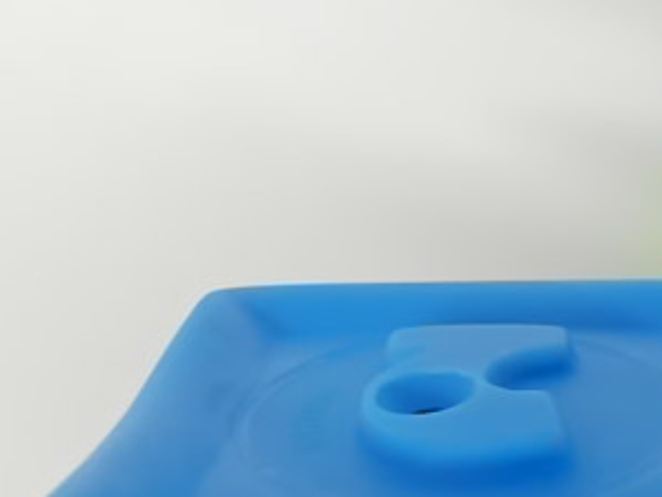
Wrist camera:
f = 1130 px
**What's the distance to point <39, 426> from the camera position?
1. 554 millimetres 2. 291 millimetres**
2.

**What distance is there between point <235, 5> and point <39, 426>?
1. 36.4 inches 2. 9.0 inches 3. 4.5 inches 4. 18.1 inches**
3.

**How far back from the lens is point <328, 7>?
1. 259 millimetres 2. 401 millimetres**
1.

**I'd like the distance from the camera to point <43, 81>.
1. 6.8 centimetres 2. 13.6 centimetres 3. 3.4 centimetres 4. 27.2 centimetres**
4.

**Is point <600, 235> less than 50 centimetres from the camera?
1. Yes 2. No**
1.

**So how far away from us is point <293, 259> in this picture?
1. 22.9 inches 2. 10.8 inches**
2.

